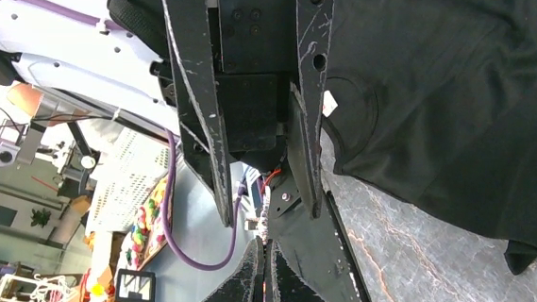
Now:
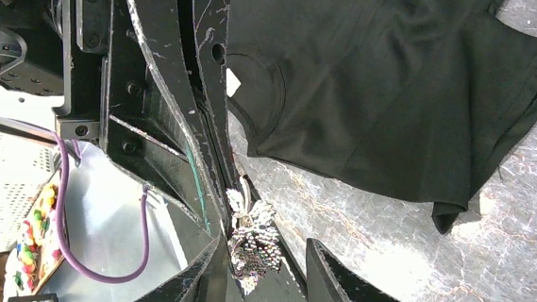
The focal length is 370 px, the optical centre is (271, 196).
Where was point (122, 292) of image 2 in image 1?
[206, 280]
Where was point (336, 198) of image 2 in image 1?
[411, 224]
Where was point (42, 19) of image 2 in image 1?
hidden
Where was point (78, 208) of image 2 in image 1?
[183, 202]
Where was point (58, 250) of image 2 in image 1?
[163, 236]
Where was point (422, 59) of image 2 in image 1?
[520, 94]
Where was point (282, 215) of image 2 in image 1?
[357, 233]
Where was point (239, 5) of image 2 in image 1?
[347, 32]
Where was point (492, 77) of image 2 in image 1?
out of view
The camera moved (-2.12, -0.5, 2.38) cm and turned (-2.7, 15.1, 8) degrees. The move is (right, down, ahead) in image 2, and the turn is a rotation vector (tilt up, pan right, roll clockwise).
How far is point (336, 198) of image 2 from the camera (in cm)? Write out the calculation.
Match in image 1: (411, 224)
Lens distortion: small
With the camera's turn undone = (411, 224) rotated by (2.7, -15.1, -8) degrees = (309, 193)
Shift in x = 309 - 336 = -27 px
Pixels from centre = 309 - 271 = 38 px
Depth = (focal length * move right - pixels from centre * move ahead) / shift = (370 * (-2.12) - 38 * 2.38) / (-27) = (-784.4 - 90.44) / (-27) = -874.84 / (-27) = 32.4 cm
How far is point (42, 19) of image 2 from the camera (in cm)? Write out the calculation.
Match in image 1: hidden, so can't triangulate
Depth: about 21.2 cm
